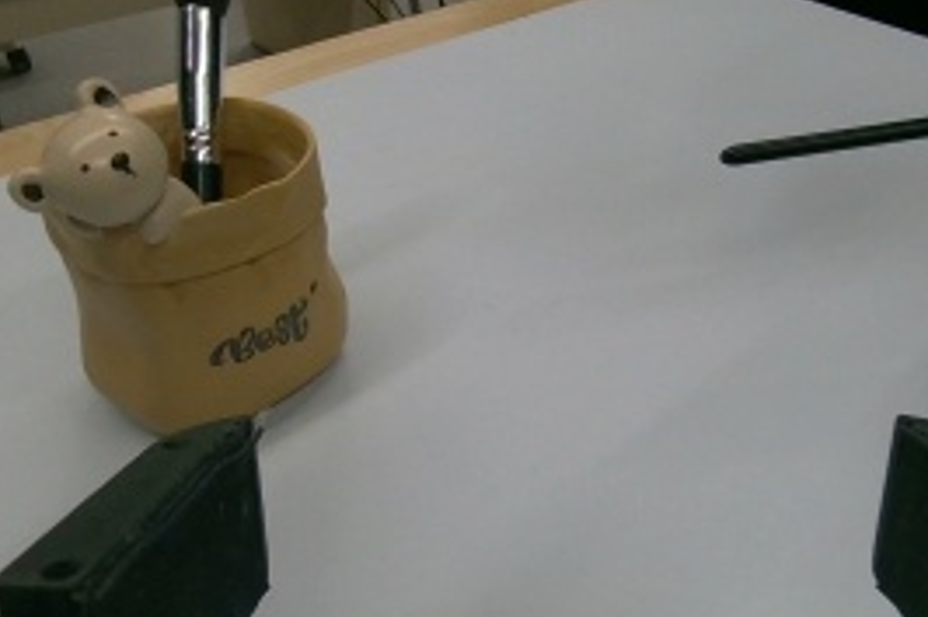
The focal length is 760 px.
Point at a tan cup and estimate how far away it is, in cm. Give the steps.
Location: (211, 308)
Edges: (78, 301), (326, 232)
Apparent size = sqrt((326 - 78)^2 + (301 - 232)^2) = 257 px
Physical size ≈ 7.3 cm
Depth = focal length * physical size / apparent size = 760 * 7.3 / 257 = 21.6 cm
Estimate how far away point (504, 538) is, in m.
0.219
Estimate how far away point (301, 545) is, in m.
0.216
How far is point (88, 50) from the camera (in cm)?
193.4
